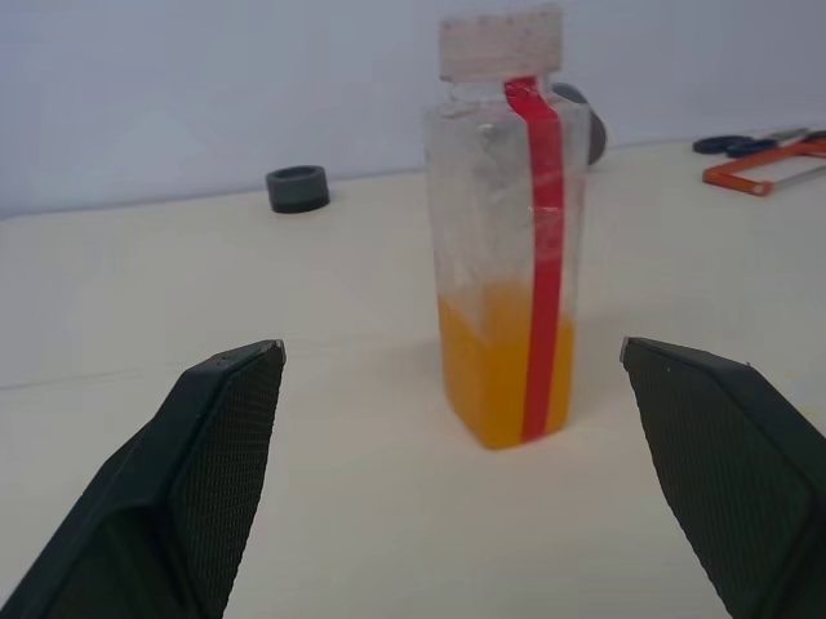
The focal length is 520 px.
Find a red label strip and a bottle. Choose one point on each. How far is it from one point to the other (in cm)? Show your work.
Red label strip: at (523, 96), depth: about 15.6 cm
Bottle: at (506, 142), depth: about 15.6 cm
Difference across the image: about 1.5 cm
Depth difference = 15.6 - 15.6 = 0.0 cm
Straight-line distance = sqrt(difference across the image^2 + depth difference^2) = sqrt(1.5^2 + 0.0^2) = 1.5 cm
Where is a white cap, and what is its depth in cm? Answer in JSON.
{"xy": [483, 48], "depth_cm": 15.3}
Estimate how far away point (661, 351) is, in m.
0.092
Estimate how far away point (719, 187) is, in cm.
47.9
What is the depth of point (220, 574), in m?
0.071
